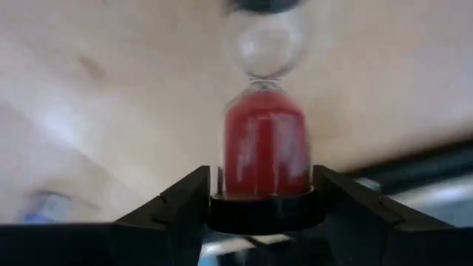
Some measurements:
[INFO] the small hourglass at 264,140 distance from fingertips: 2.8 centimeters
